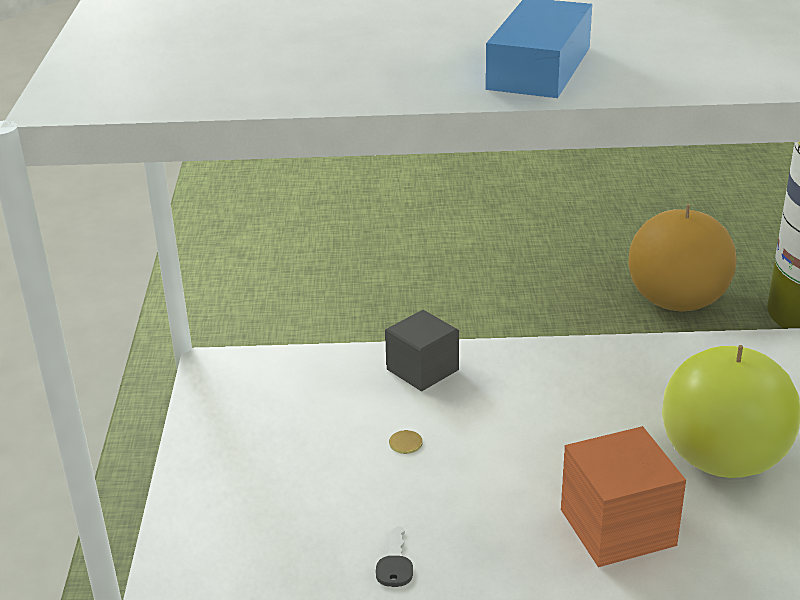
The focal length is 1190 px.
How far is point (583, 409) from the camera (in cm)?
73.8
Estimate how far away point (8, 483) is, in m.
1.79
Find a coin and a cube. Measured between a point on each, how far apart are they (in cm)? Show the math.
Coin: at (405, 442), depth: about 71.3 cm
Cube: at (422, 350), depth: about 74.0 cm
Gap across the image: about 5.5 cm
Depth gap = 74.0 - 71.3 = 2.7 cm
Distance = sqrt(gap across the image^2 + depth gap^2) = sqrt(5.5^2 + 2.7^2) = 6.1 cm
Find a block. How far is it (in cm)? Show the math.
Position in the image: (622, 495)
Edges: (608, 434), (638, 556)
Apparent span = sqrt((638 - 608)^2 + (556 - 434)^2) = 126 px
True span: about 6.6 cm
Depth = focal length * true span / apparent span = 1190 * 6.6 / 126 = 62.3 cm
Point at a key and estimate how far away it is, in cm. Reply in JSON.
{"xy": [394, 563], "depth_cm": 62.8}
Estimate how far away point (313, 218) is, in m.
0.99
